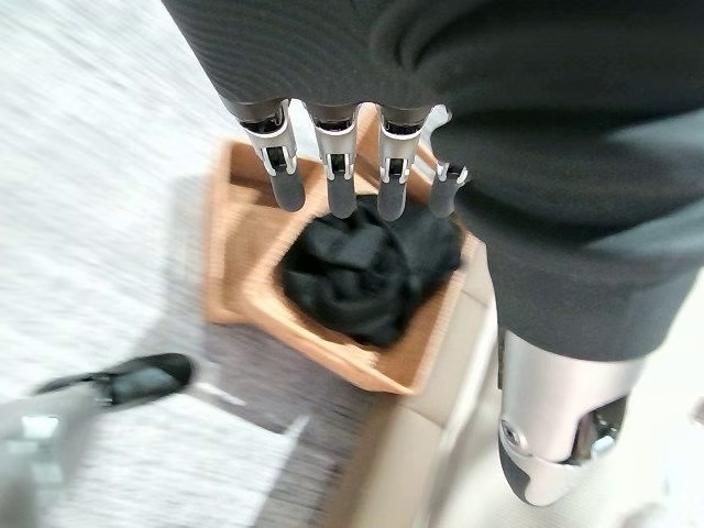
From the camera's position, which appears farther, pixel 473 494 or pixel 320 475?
pixel 320 475

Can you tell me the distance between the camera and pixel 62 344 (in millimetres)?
471

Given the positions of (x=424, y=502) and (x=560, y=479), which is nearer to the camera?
(x=560, y=479)

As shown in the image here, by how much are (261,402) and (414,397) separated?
268 millimetres

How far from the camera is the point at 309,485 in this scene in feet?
1.979

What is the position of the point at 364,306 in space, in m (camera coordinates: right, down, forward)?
(0.006, 0.035, 0.477)

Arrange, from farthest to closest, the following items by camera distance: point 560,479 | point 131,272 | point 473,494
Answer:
point 131,272 → point 473,494 → point 560,479

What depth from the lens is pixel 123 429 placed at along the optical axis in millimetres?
489

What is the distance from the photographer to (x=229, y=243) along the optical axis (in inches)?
22.87

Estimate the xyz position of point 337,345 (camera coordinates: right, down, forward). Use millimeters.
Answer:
(-35, 98, 518)

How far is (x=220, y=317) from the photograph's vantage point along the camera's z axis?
1.731ft

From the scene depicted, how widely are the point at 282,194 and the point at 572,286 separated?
139 millimetres

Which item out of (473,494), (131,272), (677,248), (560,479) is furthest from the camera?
(131,272)

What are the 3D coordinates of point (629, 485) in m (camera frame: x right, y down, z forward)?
(0.290, 0.221, 0.366)

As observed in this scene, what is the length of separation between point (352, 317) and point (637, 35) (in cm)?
45.1

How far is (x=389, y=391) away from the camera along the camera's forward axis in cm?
48.1

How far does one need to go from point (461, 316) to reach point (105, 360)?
0.532 meters

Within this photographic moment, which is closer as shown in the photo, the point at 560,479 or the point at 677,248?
the point at 677,248

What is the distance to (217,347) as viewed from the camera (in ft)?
1.851

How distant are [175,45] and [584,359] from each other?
2.612 ft

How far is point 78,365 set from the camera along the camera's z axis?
1.561 feet

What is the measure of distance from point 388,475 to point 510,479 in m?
0.400

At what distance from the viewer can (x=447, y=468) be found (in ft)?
1.482
